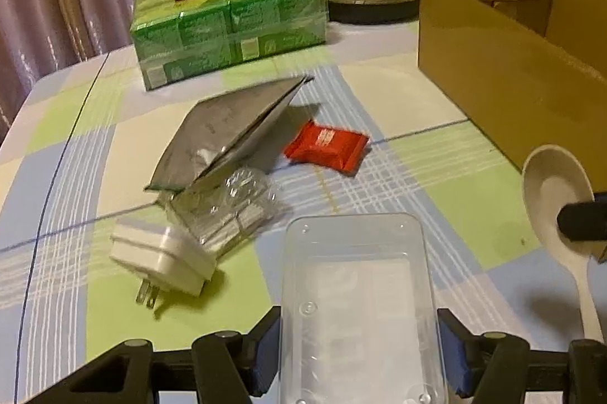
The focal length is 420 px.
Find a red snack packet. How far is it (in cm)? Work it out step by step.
Location: (327, 147)
Endpoints: (294, 139), (364, 157)
Size in pixels = √((364 − 294)² + (157 − 139)²) = 72 px
Physical size ≈ 6.4 cm
Depth = focal length × physical size ÷ size in pixels = 420 × 6.4 ÷ 72 = 37.3 cm
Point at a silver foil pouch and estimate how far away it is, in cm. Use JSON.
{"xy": [226, 134], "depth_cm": 31.3}
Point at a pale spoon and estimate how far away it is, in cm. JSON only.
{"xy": [548, 186], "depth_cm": 18.3}
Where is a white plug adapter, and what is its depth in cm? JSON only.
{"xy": [162, 257], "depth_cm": 22.6}
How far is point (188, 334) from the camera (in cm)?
24.7
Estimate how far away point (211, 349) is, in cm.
9.1
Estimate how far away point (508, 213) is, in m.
0.32
